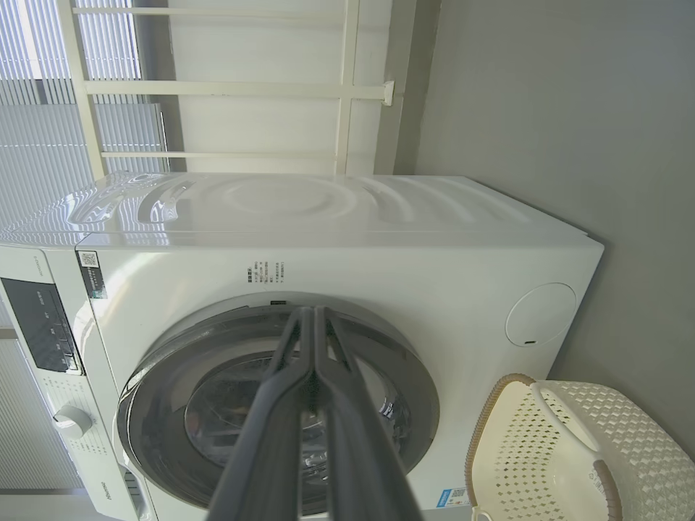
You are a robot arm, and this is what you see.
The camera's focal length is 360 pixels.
Please compute the straight-line distance between the surface at (211, 278) and the surface at (583, 427). Measure in centimeters. Don't use digits.
forty-two centimetres
What's the range from the camera to the surface at (170, 330) (centimeters)? Don't use digits.
forty-three centimetres
If you measured straight from the surface at (423, 450) to the surface at (467, 217) with a ruler, what would you get (centimeters)? Don't use digits.
thirty-seven centimetres
